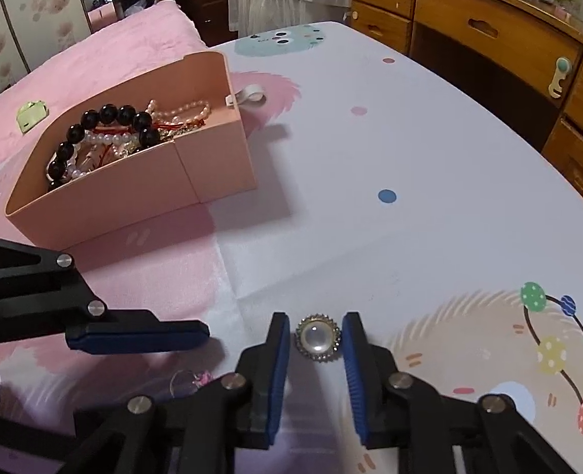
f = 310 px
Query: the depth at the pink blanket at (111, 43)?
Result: ~96.7cm
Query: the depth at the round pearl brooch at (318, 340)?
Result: ~12.5cm
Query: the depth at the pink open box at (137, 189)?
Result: ~15.8cm
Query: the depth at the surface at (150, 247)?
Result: ~16.6cm
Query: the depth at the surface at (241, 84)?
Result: ~26.6cm
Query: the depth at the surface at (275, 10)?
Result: ~120.9cm
